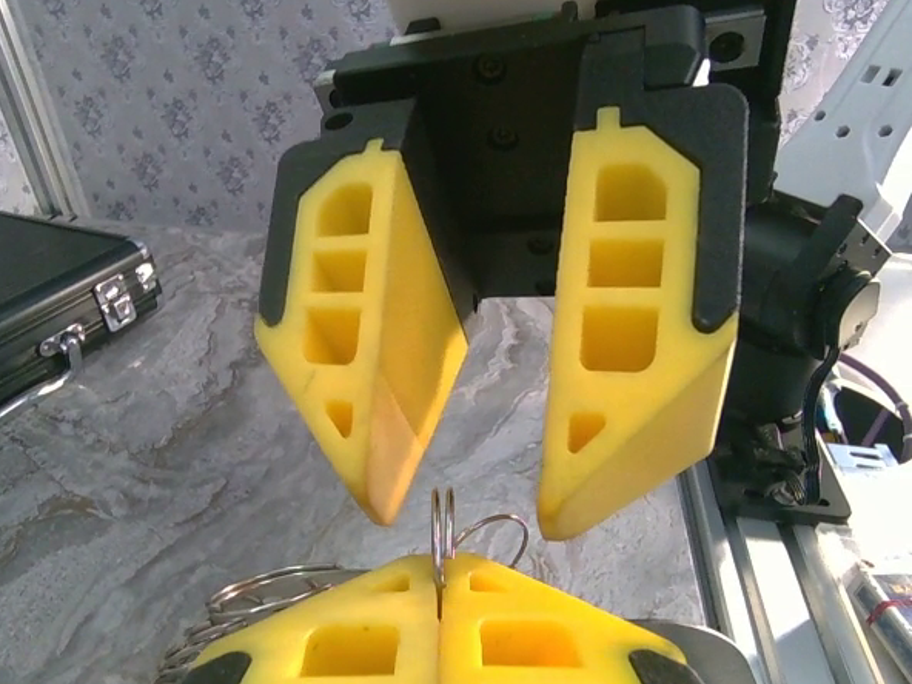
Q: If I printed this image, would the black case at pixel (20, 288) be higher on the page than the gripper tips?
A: Yes.
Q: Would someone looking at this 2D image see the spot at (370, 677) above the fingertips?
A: No.
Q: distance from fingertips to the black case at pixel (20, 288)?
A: About 18 in from the black case at pixel (20, 288).
